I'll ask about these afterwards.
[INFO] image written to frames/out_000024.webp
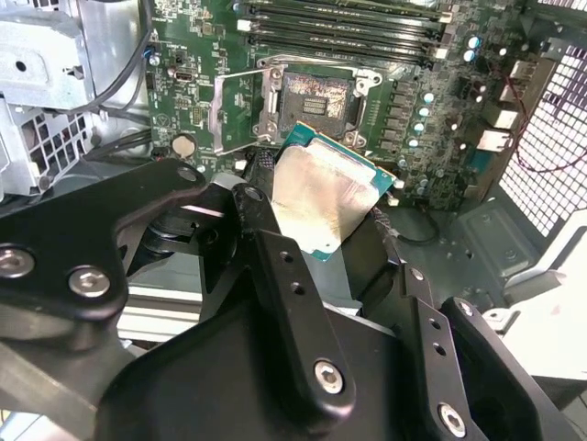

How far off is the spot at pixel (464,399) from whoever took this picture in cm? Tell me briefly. Close to 7.2 centimetres.
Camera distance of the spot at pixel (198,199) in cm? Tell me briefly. 10.5 centimetres or so.
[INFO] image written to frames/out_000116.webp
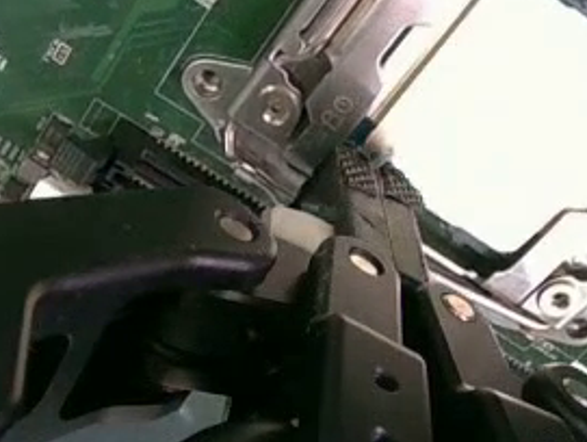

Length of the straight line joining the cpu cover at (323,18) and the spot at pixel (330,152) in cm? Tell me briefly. Around 2.8 centimetres.
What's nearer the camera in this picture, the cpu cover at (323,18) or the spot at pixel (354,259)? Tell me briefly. The spot at pixel (354,259) is closest.
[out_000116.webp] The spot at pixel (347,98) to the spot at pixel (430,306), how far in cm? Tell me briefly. approx 4.6 centimetres
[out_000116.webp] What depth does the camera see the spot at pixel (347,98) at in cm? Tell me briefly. The camera is 15.2 centimetres from the spot at pixel (347,98).
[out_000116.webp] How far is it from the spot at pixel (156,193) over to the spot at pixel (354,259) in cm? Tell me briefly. roughly 3.1 centimetres
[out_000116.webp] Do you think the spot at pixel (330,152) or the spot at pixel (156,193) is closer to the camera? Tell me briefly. Looks like the spot at pixel (156,193).
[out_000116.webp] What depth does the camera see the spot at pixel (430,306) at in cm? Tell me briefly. I'd estimate 12.3 centimetres.
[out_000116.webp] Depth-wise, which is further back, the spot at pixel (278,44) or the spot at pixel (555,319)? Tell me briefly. The farther one is the spot at pixel (555,319).
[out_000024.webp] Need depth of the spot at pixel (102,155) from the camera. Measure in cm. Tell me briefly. Roughly 35.1 centimetres from the viewpoint.
